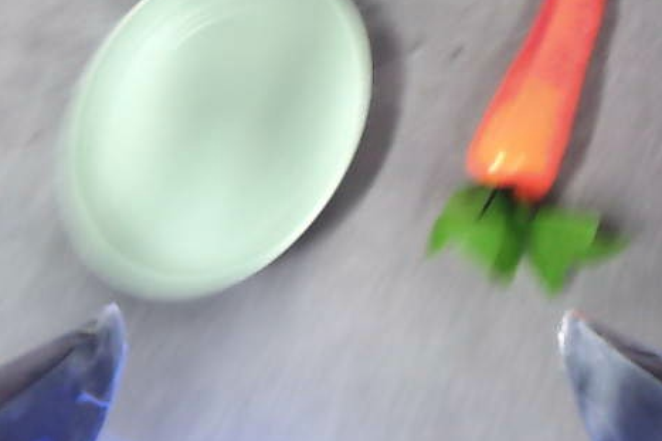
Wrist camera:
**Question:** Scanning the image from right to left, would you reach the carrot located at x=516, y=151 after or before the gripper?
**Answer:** Before.

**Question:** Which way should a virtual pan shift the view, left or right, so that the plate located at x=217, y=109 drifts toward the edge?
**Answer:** Right.

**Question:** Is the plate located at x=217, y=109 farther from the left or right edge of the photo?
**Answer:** Right.

